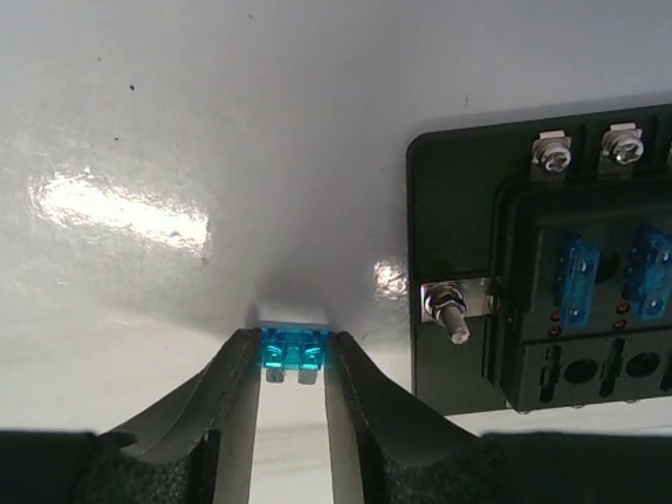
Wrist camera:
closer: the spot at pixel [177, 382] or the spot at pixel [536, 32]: the spot at pixel [536, 32]
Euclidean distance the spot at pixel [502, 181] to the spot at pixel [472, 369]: 2.2 in
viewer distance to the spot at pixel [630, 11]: 4.4 in
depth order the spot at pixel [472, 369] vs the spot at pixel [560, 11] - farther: the spot at pixel [472, 369]
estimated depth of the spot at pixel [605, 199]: 4.6 in
